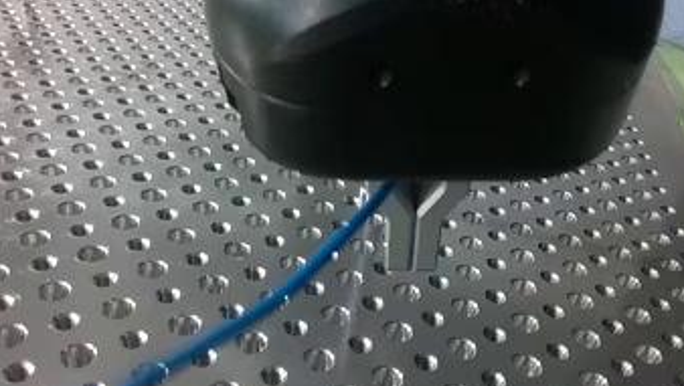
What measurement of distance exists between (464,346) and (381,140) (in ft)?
0.375

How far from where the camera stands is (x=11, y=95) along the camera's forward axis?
28.8cm

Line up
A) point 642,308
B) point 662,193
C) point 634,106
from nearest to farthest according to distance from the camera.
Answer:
1. point 642,308
2. point 662,193
3. point 634,106

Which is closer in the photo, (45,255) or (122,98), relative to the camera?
(45,255)

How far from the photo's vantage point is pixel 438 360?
17.8 centimetres

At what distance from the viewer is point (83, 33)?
1.218 ft

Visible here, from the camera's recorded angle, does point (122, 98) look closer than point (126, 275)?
No

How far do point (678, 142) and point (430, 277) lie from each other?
0.234 metres

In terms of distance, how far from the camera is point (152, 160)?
25.5 centimetres

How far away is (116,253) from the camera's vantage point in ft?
0.658

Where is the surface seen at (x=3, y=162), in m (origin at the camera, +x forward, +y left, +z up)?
(0.244, 0.130, 0.011)

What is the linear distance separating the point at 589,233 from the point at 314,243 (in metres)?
0.121

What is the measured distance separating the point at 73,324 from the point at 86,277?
0.020m

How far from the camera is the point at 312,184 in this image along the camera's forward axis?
0.257 metres

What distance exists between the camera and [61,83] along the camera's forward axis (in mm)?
306

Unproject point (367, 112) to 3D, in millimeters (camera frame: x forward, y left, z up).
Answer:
(88, -4, 11)

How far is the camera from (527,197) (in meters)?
0.275

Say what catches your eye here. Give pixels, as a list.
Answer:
- blue cable (266, 302)
